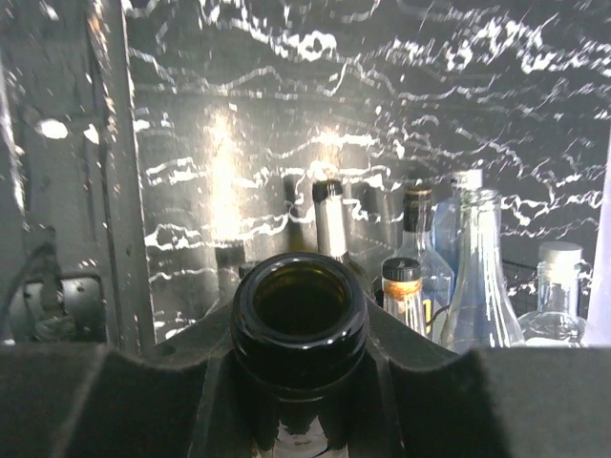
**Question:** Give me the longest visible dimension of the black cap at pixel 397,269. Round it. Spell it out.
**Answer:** three centimetres

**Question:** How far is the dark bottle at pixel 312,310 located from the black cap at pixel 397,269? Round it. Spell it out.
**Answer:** nineteen centimetres

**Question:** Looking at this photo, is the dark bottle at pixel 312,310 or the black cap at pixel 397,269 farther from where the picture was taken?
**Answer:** the black cap

